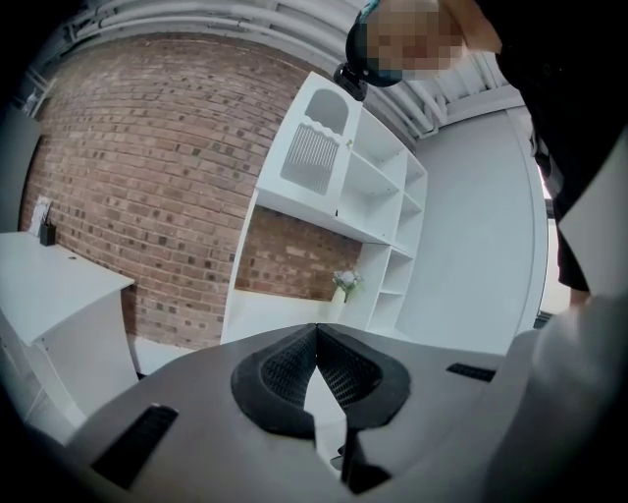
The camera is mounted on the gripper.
> How much distance separates the camera from the spot at (247,165)?
Approximately 26.3 inches.
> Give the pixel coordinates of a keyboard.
I can't find the keyboard in this picture.
> From the camera, how far is the spot at (293,221)?
Estimated at 31.5 inches.
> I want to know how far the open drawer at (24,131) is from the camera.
I don't see any open drawer in this image.
> Please verify whether the lens is less than 70 inches from the shelves at (378,187). Answer yes or no.
yes
